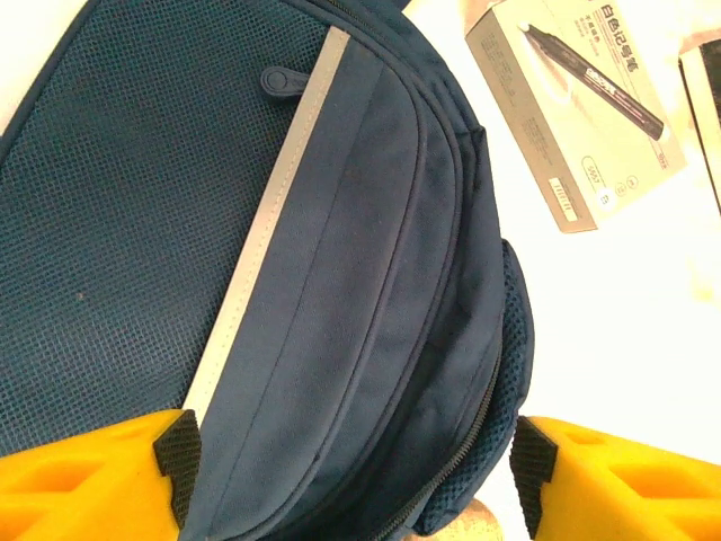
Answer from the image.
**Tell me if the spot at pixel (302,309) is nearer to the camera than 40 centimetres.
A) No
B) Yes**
B

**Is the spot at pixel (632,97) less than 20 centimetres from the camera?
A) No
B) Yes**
A

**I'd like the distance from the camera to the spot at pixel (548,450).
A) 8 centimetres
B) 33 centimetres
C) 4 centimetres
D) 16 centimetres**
A

